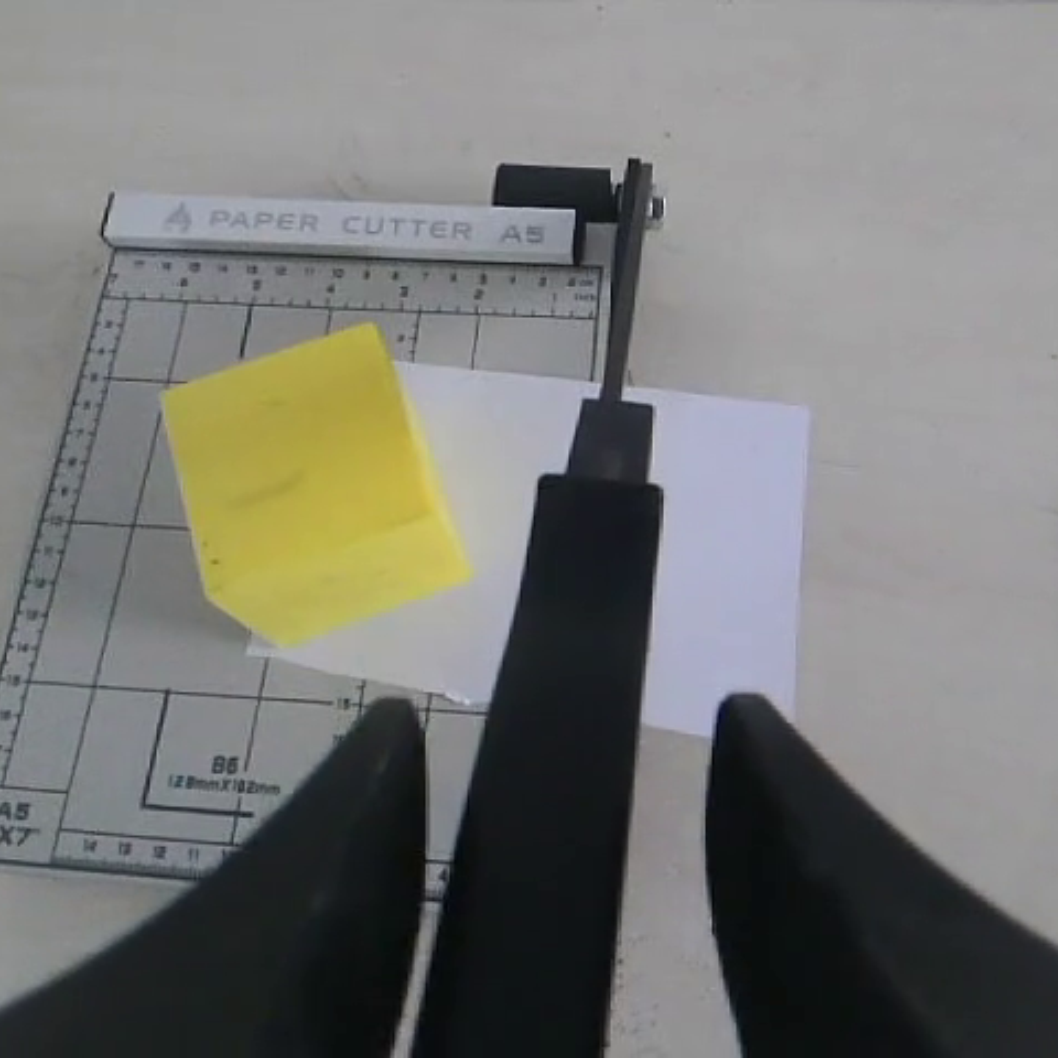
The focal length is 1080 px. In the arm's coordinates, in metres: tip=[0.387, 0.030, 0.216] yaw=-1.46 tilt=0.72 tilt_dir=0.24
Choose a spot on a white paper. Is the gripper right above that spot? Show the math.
White paper: pixel (719, 554)
Where the gripper would land: (632, 851)
Error right in the picture ≈ 0.029 m
Error up in the picture ≈ 0.084 m
Picture right, in the arm's axes = (cos(yaw), sin(yaw)) = (cos(-1.46), sin(-1.46)) = (0.111, -0.994)
Picture up, in the arm's axes = (-sin(yaw), cos(yaw)) = (0.994, 0.111)
Move = error right × picture right + error up × picture up = 0.029 × (0.111, -0.994) + 0.084 × (0.994, 0.111) = (0.087, -0.020) m
Target = tip + move = (0.387, 0.030) + (0.087, -0.020) = (0.474, 0.010) m
Distance to move = √(0.087² + (-0.020)²) = 0.089 m
Lined up (within 0.02 m)? 0.089 ≥ 0.02, so no
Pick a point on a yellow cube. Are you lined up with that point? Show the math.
Yellow cube: pixel (314, 483)
Where the gripper would land: (632, 851)
Error right in the picture ≈ -0.077 m
Error up in the picture ≈ 0.084 m
Picture right, in the arm's axes = (cos(yaw), sin(yaw)) = (cos(-1.46), sin(-1.46)) = (0.111, -0.994)
Picture up, in the arm's axes = (-sin(yaw), cos(yaw)) = (0.994, 0.111)
Move = error right × picture right + error up × picture up = -0.077 × (0.111, -0.994) + 0.084 × (0.994, 0.111) = (0.075, 0.086) m
Target = tip + move = (0.387, 0.030) + (0.075, 0.086) = (0.462, 0.116) m
Distance to move = √(0.075² + 0.086²) = 0.114 m
Lined up (within 0.02 m)? 0.114 ≥ 0.02, so no
